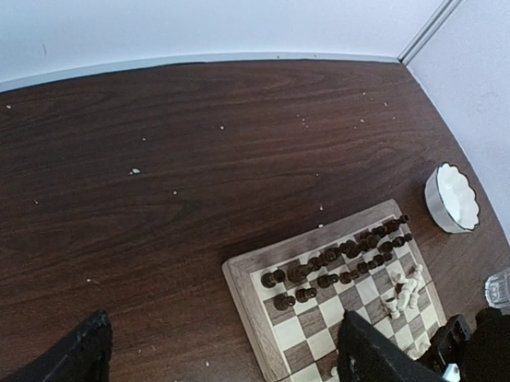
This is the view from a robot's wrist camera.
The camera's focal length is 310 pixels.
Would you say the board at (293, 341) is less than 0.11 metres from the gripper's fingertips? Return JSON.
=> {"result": false}
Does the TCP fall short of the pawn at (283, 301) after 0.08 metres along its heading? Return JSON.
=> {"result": true}
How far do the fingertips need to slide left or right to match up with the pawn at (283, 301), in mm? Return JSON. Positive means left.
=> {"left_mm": -59}
